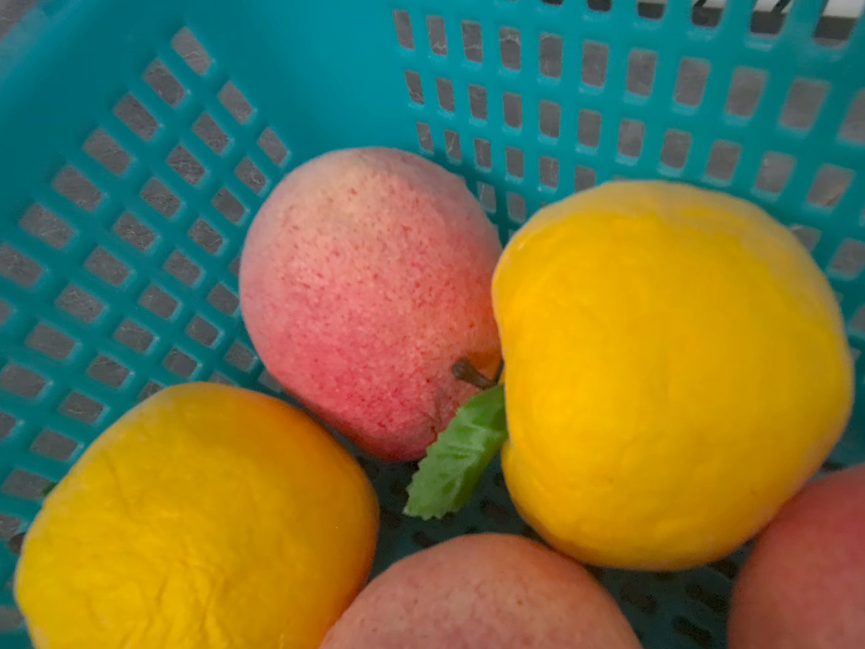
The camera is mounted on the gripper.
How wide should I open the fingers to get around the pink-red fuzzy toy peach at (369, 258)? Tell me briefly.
Width-wise, the pink-red fuzzy toy peach at (369, 258) comes in at 5.6 centimeters.
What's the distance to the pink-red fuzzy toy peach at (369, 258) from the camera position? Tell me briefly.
The range from the camera to the pink-red fuzzy toy peach at (369, 258) is 10.6 centimeters.
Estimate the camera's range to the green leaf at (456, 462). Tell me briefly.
From the lens, the green leaf at (456, 462) is about 10.7 centimeters away.
